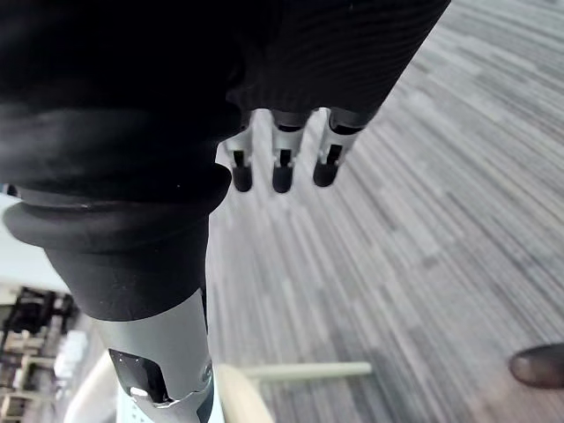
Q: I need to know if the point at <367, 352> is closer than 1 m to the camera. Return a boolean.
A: True
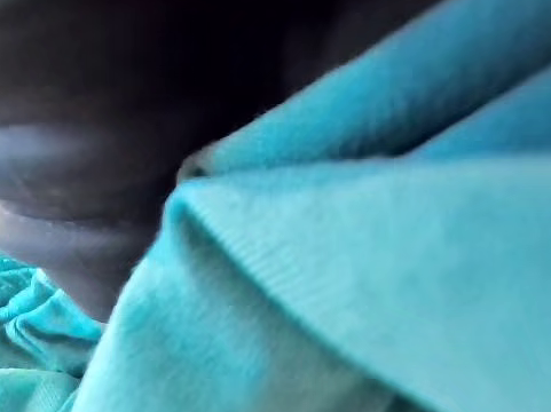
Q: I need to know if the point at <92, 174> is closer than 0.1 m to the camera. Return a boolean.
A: True
